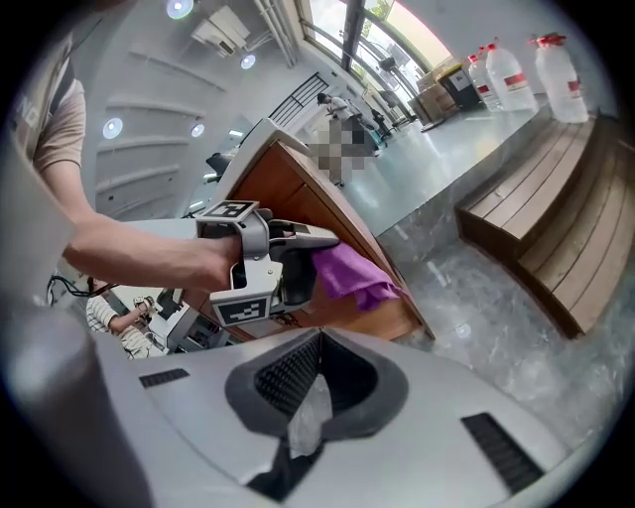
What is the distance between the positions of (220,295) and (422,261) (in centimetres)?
90.0

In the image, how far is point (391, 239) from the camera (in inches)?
27.11

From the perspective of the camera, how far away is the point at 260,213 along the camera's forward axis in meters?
0.18

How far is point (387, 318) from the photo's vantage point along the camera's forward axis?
55.2 centimetres

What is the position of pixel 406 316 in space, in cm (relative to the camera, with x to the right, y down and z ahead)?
(32.7, 22.9, 50.6)

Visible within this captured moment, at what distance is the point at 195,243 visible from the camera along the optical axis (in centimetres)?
13.9

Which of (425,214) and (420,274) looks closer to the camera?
(425,214)

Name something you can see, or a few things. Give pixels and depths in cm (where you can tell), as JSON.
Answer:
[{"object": "purple cloth", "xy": [351, 276], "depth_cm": 20.5}, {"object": "sink cabinet", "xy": [299, 204], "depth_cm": 23.1}, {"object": "wooden bench", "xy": [556, 228]}]

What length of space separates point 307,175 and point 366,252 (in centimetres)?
16.8

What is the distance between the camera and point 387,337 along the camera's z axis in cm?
51.2

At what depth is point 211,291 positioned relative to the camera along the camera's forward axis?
0.452 feet

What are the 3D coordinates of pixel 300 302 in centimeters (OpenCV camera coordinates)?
(-2.6, 5.9, 18.8)

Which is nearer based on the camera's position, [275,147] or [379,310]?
[275,147]

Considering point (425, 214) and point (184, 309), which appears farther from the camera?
point (184, 309)

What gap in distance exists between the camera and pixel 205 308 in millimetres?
422

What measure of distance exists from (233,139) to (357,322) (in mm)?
7371

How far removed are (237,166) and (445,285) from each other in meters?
0.85

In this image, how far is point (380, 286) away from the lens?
0.676 ft
